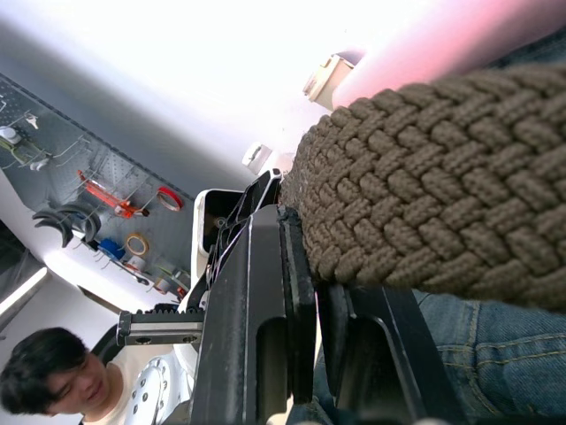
I want to know how far the woven strap at (424,212) is from the camera.
(a) 57mm
(b) 90mm
(c) 36mm
(d) 142mm
Answer:
(a) 57mm
Depth-wise, point (167,98) or point (410,88): which comes first?
(a) point (167,98)
(b) point (410,88)
Answer:
(b) point (410,88)
Which one is more in the foreground, point (474,124) or point (370,32)?
(a) point (370,32)
(b) point (474,124)
Answer:
(b) point (474,124)
